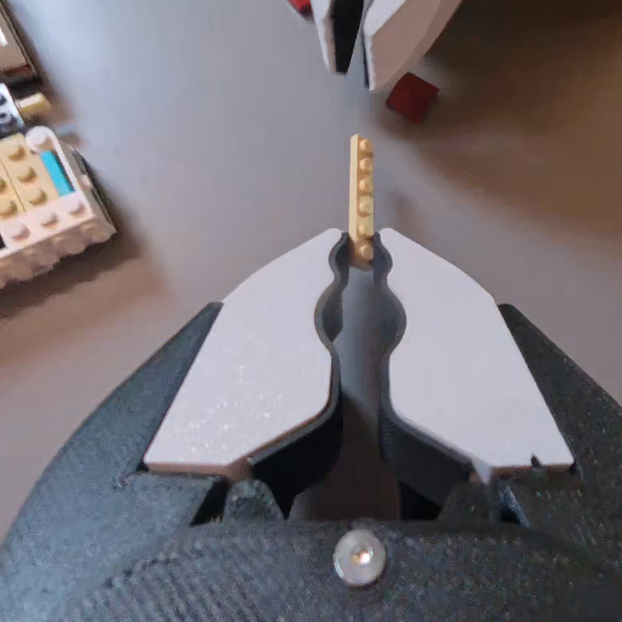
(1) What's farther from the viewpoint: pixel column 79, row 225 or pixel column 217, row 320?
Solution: Pixel column 79, row 225.
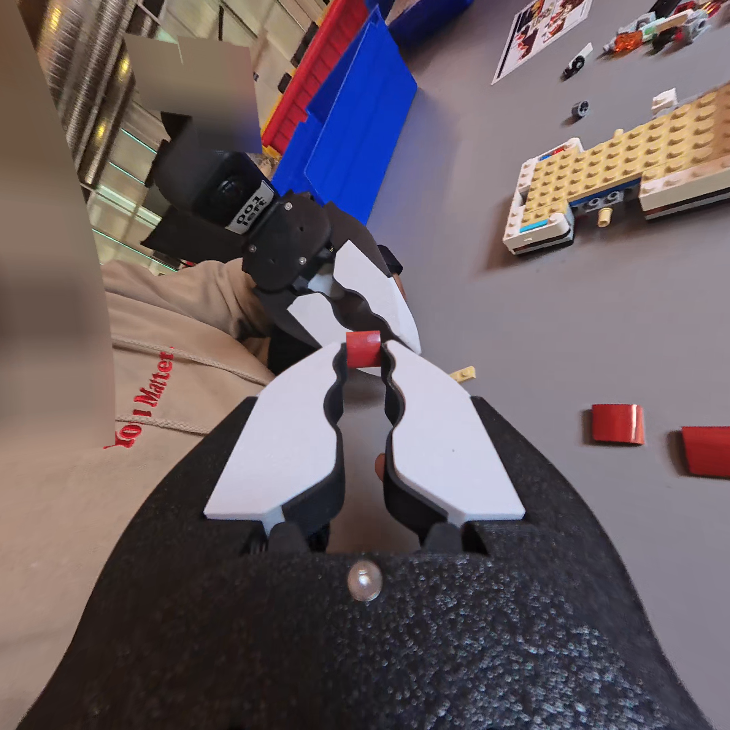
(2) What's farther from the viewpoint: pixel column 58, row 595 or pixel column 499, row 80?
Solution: Pixel column 499, row 80.
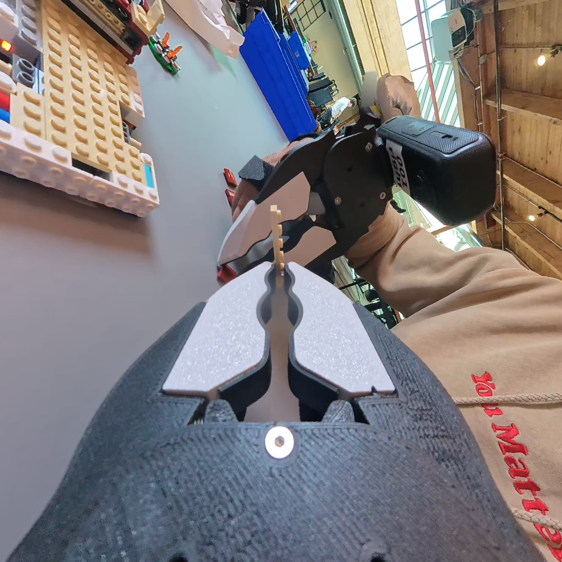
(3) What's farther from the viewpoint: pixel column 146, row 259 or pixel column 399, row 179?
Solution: Pixel column 399, row 179.
